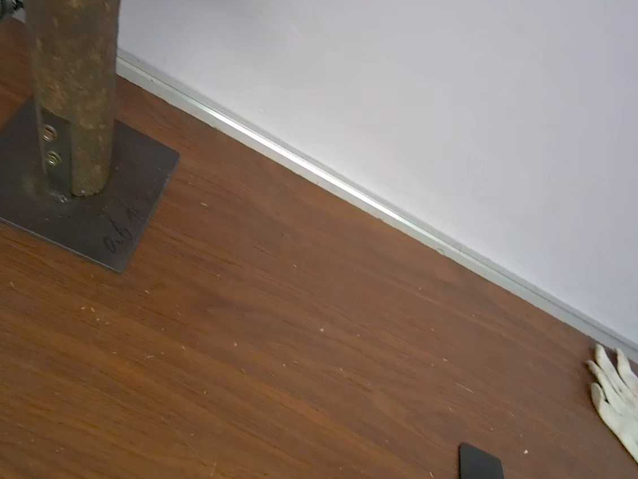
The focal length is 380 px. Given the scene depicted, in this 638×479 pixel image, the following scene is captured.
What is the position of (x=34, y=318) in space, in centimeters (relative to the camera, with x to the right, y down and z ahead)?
(-21.3, 5.4, 24.9)

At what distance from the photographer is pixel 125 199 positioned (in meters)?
0.332

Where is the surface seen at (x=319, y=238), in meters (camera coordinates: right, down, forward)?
(-0.003, 0.001, 0.432)

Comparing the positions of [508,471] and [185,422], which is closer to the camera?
[185,422]

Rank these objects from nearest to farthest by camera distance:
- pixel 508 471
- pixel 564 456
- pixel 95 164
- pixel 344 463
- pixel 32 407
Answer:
pixel 32 407 → pixel 95 164 → pixel 344 463 → pixel 508 471 → pixel 564 456

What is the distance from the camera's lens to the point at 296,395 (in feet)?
1.062

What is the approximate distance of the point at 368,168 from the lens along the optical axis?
496 millimetres

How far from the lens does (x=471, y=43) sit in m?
0.391

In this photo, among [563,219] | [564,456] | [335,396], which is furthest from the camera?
[563,219]

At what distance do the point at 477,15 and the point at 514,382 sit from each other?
14.07 inches

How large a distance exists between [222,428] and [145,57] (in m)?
0.382

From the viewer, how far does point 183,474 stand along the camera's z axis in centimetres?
24.7

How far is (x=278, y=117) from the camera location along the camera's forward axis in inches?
18.23

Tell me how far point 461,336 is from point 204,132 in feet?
1.202

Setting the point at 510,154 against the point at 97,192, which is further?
the point at 510,154

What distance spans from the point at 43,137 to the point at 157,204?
109 mm

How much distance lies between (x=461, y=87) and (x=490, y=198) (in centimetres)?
14.3

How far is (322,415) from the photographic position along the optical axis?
1.070 ft

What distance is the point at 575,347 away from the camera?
0.559 m

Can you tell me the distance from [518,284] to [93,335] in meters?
0.537

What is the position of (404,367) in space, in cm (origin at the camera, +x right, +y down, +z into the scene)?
(8.4, 12.5, 39.9)

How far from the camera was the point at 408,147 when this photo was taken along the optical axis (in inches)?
18.58

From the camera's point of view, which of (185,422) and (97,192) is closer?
(185,422)
